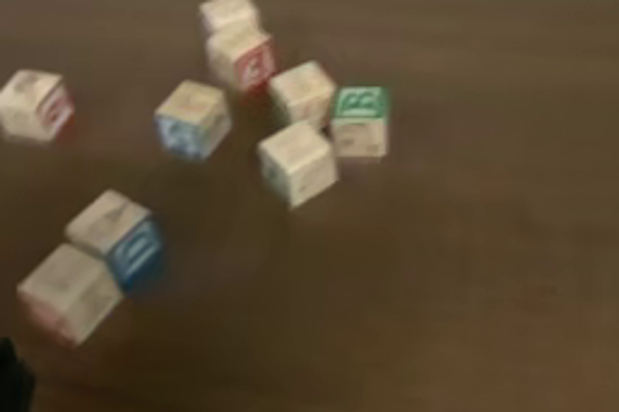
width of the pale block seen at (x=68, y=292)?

around 4 centimetres

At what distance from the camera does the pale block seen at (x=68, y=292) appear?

around 36 centimetres

